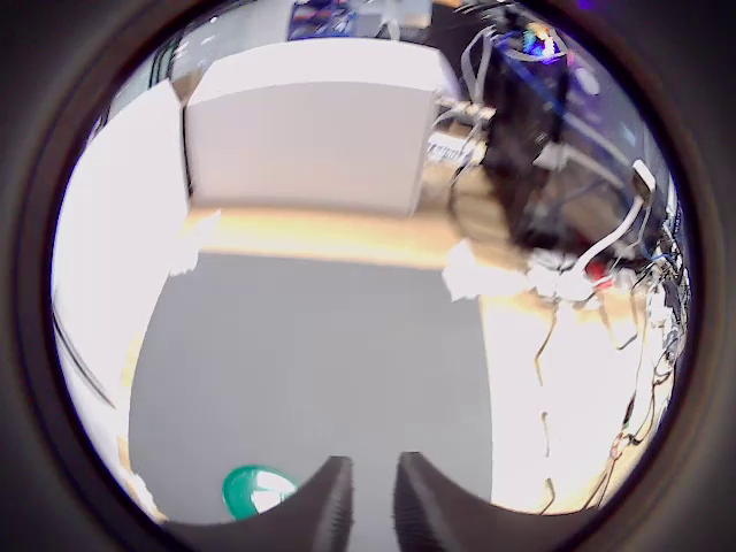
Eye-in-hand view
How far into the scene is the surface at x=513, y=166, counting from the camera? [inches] 16 in
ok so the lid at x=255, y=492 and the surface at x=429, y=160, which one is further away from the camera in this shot the surface at x=429, y=160
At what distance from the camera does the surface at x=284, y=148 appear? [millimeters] 369 mm
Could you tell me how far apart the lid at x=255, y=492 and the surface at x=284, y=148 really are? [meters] 0.39 m
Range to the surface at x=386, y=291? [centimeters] 36 cm
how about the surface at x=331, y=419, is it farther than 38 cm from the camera no
